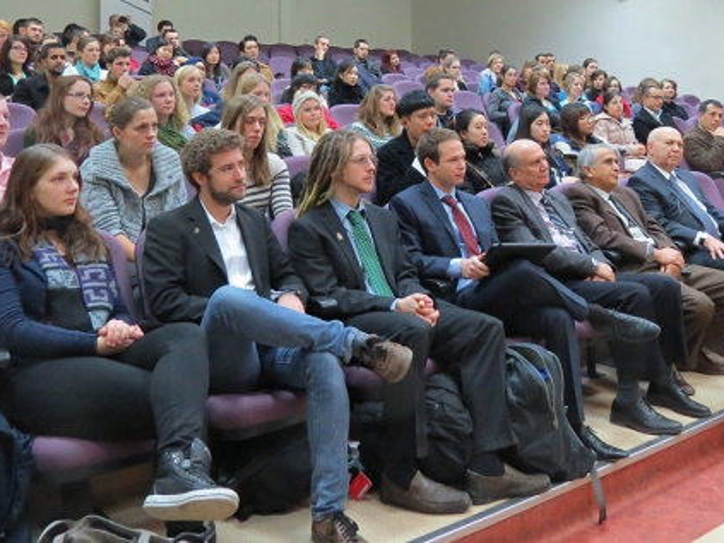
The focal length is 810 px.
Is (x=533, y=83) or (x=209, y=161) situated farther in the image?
(x=533, y=83)

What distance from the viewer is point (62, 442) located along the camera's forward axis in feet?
5.23

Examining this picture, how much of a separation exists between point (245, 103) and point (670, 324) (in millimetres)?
1559

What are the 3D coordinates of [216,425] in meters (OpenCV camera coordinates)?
(-0.31, 0.33, 1.76)

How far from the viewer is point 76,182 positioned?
6.32 feet

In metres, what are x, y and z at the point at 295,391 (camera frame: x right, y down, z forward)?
(-0.15, 0.27, 1.86)

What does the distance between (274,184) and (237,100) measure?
0.31 m

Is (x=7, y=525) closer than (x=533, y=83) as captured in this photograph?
Yes

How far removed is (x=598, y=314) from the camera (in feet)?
7.52

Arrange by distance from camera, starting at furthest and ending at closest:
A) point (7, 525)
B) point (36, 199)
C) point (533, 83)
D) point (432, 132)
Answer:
point (533, 83)
point (432, 132)
point (36, 199)
point (7, 525)

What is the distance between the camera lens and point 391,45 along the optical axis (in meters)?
12.3

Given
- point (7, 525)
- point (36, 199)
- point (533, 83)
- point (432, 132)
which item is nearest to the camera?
point (7, 525)

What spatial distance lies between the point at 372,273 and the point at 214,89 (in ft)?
11.2

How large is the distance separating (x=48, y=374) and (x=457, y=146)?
1.40 metres

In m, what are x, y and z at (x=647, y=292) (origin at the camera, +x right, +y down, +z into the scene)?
(0.87, 0.06, 2.43)

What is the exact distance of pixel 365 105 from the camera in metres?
3.72

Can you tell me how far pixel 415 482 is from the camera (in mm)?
1872

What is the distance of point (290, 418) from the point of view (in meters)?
1.89

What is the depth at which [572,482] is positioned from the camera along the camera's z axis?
77.9 inches

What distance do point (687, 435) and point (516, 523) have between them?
71cm

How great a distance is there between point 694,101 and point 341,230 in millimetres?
7164

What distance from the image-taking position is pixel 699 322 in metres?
2.56

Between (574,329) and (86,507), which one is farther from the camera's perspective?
(574,329)
